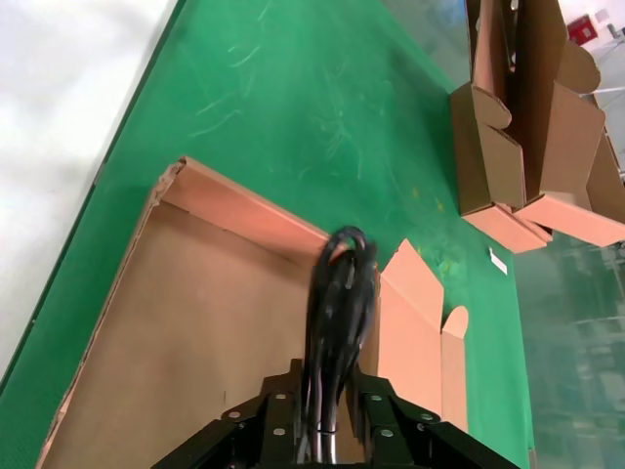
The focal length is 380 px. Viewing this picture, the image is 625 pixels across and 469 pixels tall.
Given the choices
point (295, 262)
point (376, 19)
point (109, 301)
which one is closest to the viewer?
point (109, 301)

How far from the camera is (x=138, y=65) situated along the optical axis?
29.6 centimetres

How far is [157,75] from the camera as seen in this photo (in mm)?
294

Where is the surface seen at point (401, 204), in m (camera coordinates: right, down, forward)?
(0.107, -0.039, 0.470)

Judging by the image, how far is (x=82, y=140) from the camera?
0.252 meters

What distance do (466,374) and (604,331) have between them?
11.824 feet

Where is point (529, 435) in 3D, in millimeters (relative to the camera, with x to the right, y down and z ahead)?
(285, 264, 501)

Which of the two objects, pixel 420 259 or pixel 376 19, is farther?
pixel 376 19

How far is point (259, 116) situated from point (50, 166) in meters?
0.176

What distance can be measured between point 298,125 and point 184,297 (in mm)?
212

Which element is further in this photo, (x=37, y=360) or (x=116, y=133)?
(x=116, y=133)

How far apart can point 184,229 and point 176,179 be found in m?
0.043

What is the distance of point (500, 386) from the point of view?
0.495 meters

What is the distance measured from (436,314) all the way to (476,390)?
0.122 meters

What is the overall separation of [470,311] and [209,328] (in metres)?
0.369

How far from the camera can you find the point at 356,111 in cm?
46.4

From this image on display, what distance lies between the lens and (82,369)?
0.205 meters

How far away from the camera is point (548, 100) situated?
0.388 metres

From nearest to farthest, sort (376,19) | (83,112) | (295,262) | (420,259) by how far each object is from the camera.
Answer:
1. (83,112)
2. (295,262)
3. (420,259)
4. (376,19)

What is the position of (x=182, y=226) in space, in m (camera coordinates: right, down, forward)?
(-0.093, -0.007, 0.269)

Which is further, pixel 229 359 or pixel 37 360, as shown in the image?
pixel 229 359

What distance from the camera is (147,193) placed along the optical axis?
10.26 inches

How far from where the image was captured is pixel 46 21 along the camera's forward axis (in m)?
0.257
